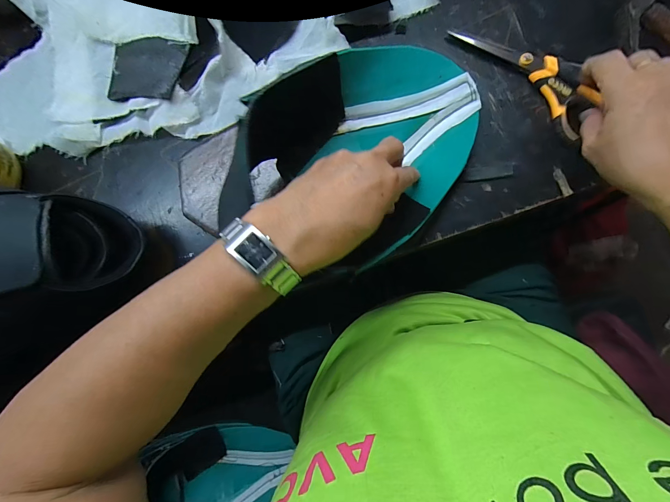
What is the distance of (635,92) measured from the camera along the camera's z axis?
22.6 cm

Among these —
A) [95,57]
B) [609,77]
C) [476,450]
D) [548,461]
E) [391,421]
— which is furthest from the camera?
[95,57]

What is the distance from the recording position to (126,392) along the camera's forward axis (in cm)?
16.6

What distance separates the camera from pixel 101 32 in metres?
0.358

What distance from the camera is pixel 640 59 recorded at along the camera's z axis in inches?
9.71

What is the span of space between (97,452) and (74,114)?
371 mm

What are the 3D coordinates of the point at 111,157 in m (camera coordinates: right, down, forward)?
(-0.264, -0.111, 0.359)

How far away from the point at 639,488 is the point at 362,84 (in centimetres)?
31.6

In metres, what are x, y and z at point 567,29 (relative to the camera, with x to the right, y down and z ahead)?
(0.243, -0.232, 0.317)

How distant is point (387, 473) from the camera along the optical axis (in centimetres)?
17.2

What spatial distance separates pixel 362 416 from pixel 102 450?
0.523 ft

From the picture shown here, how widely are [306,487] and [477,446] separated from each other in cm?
10.5

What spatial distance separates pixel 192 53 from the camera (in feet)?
1.090

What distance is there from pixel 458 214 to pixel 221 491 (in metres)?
0.569

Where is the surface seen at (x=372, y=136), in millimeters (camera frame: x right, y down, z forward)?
(37, -113, 300)

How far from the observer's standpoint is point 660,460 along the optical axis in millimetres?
140

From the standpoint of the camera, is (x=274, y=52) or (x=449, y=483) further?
(x=274, y=52)

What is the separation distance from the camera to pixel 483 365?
0.697 ft

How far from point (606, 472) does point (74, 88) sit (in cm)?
57.3

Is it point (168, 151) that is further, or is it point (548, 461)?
point (168, 151)

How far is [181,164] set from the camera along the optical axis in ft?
1.086

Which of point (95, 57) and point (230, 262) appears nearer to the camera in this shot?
point (230, 262)

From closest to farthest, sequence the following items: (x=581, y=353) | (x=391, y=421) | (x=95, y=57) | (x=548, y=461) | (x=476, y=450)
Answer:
(x=548, y=461) < (x=476, y=450) < (x=391, y=421) < (x=581, y=353) < (x=95, y=57)
